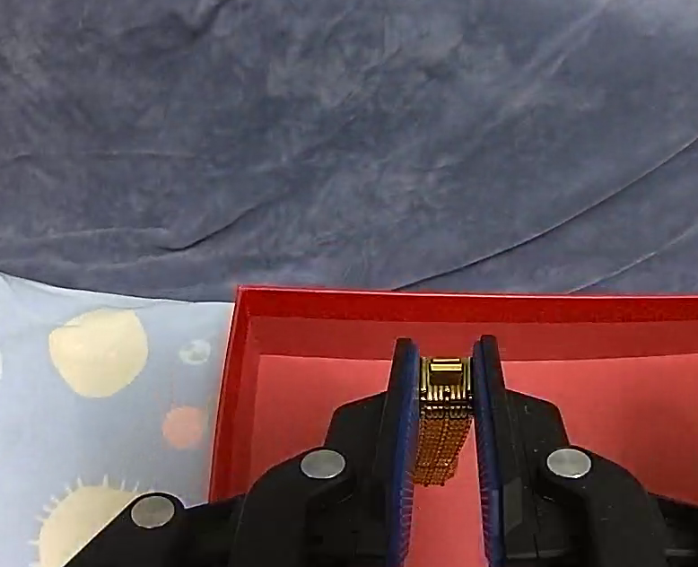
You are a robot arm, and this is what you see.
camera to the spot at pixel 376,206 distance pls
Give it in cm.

approx. 65.7 cm

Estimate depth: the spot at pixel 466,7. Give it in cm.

approx. 51.0 cm

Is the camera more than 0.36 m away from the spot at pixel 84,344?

no

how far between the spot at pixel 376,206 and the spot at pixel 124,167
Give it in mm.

approx. 348 mm

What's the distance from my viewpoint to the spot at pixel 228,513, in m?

approx. 0.081 m

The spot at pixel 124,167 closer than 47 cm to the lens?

no

